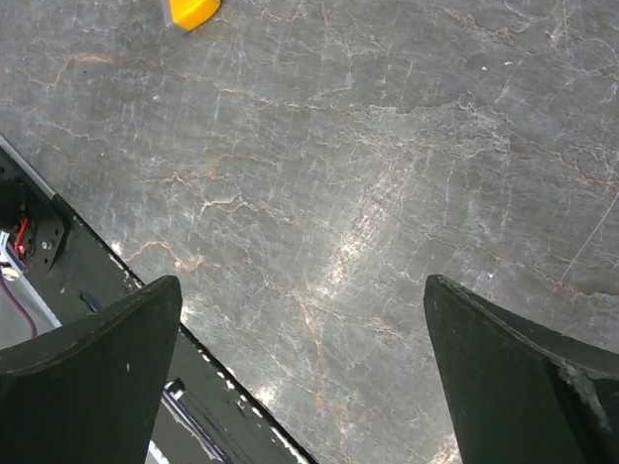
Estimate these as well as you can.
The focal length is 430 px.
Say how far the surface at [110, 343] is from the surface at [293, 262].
Roughly 24.4 centimeters.
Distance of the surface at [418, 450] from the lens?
Roughly 28.9 centimeters.
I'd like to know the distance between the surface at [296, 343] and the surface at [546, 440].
Roughly 27.2 centimeters.
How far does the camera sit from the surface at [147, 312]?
Roughly 11.6 centimeters.
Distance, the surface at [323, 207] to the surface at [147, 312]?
Roughly 21.8 centimeters.
